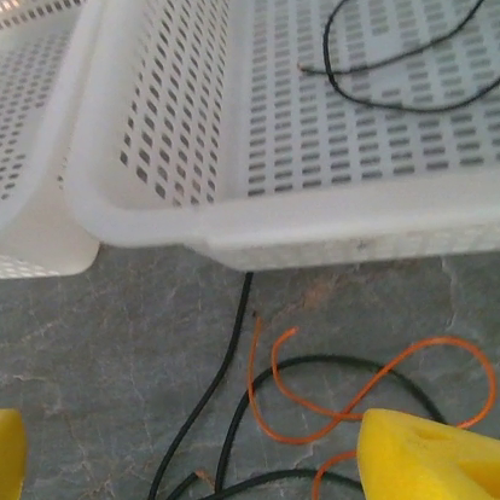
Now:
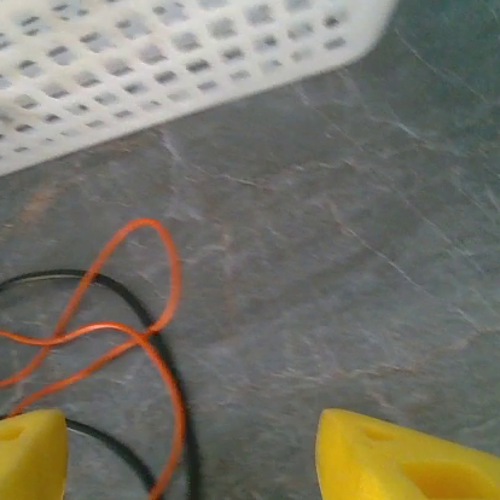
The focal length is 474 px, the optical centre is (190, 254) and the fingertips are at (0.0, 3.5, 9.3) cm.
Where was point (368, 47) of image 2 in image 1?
out of view
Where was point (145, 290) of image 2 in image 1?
[431, 389]
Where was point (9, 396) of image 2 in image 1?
[300, 453]
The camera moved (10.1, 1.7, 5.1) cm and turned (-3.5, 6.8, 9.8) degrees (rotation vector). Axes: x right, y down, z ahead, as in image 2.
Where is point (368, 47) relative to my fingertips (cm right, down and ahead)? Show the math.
Same point in image 1: out of view, so can't triangulate
Estimated depth ≈ 15.7 cm
Right of the camera = (x - centre x) × depth / focal length = (368 - 190) × 15.7 / 474 = 5.9 cm
Down from the camera = (y - centre y) × depth / focal length = (47 - 254) × 15.7 / 474 = -6.9 cm
Offset = (right, down, depth) - fingertips = (5.9, -6.9, 15.7) - (0.0, 3.5, 9.3) = (5.9, -10.4, 6.4) cm
Would the fingertips close on that exact spot? no
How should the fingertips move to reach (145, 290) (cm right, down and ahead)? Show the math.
Same point in image 1: (431, 389)
Lens distortion: small
Corrected for the turn = (431, 389) rotated by (3.5, -6.8, -9.8) degrees = (377, 317)
Disparity in x = 377 - 145 = 232 px
Pixels from centre = 377 - 190 = 187 px
Depth = (focal length × move right - pixels from centre × move ahead) / disparity = (474 × 10.1 - 187 × 5.1) / 232 = (4787.4 - 953.7) / 232 = 3833.7 / 232 = 16.5 cm
Right of the camera = (x - centre x) × depth / focal length = (145 - 190) × 16.5 / 474 = -1.6 cm
Down from the camera = (y - centre y) × depth / focal length = (290 - 254) × 16.5 / 474 = 1.3 cm
Offset = (right, down, depth) - fingertips = (-1.6, 1.3, 16.5) - (0.0, 3.5, 9.3) = (-1.6, -2.2, 7.2) cm
Would the fingertips close on that exact spot? no
